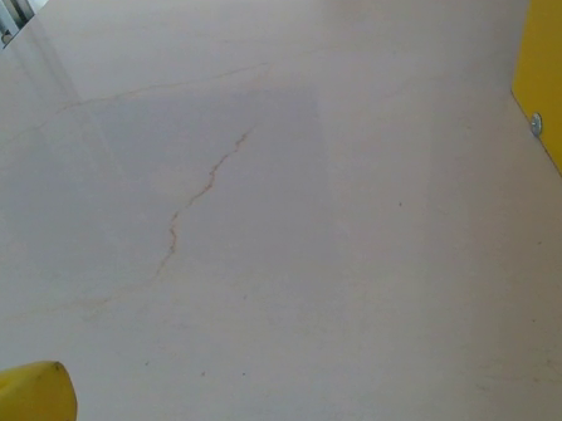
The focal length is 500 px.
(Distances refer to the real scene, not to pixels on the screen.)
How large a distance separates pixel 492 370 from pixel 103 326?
14.4cm

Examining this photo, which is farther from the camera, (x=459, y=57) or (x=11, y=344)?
(x=459, y=57)

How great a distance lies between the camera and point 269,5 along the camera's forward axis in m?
0.366

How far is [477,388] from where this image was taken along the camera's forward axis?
15.6cm

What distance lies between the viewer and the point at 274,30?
0.337m

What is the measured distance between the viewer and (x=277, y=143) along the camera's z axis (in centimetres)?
25.4

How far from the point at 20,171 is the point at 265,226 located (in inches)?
5.82

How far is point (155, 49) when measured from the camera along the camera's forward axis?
34.6 centimetres

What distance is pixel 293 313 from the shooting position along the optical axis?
0.611 feet

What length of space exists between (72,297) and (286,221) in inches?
3.70

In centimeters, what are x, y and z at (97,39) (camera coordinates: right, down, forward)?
(-13.6, -12.7, 37.1)

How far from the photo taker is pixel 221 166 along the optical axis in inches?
9.83

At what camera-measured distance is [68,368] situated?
187 millimetres

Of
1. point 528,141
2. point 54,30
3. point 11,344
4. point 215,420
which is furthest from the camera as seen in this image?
point 54,30

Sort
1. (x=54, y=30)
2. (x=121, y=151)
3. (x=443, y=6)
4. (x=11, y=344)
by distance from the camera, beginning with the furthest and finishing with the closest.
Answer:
(x=54, y=30), (x=443, y=6), (x=121, y=151), (x=11, y=344)

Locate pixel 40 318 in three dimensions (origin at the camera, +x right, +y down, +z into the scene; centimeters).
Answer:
(-9.6, 4.3, 20.5)

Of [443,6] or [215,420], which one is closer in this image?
[215,420]

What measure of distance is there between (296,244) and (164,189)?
77 mm

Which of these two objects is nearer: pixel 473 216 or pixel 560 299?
pixel 560 299

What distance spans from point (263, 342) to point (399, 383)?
50 millimetres

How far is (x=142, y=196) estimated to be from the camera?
244 millimetres

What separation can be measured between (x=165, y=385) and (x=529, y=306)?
0.433 feet

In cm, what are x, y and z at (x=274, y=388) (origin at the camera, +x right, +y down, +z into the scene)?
(-0.2, 6.0, 16.8)
